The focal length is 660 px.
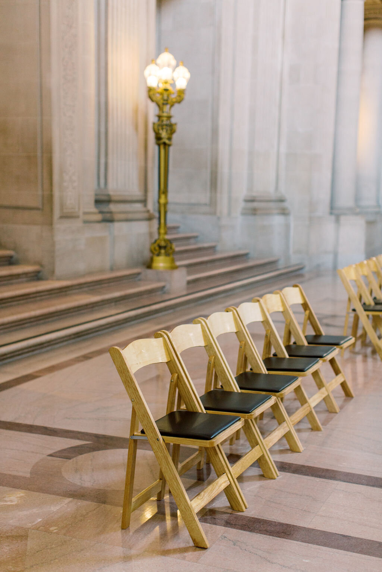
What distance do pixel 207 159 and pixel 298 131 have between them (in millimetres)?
2615

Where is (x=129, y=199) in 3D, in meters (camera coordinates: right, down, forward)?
(-0.89, -1.25, 9.49)

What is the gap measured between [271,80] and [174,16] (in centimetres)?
241

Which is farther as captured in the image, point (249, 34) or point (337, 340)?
point (249, 34)

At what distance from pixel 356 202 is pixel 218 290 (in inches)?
389

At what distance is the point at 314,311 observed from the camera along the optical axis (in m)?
8.96

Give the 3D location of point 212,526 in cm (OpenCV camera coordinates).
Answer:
(10, 107, 294)

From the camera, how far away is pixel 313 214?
14.4 metres

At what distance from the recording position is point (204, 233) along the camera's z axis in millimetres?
12969

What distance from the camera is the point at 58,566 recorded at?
259 cm

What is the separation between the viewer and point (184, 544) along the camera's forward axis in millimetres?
2789

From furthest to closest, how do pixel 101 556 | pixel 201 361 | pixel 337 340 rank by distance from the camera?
pixel 201 361
pixel 337 340
pixel 101 556

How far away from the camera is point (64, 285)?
765cm

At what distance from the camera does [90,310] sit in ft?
24.6

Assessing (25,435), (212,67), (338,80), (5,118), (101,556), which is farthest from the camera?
(338,80)

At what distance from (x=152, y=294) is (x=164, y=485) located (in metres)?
5.77

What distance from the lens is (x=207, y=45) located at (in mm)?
12656

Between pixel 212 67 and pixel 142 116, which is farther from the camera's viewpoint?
pixel 212 67

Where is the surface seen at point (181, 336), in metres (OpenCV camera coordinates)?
(-0.05, 0.25, 3.32)

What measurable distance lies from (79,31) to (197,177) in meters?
5.33

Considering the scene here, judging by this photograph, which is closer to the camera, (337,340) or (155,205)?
(337,340)

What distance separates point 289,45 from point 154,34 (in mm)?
5297

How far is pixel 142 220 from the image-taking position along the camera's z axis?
9.71 meters
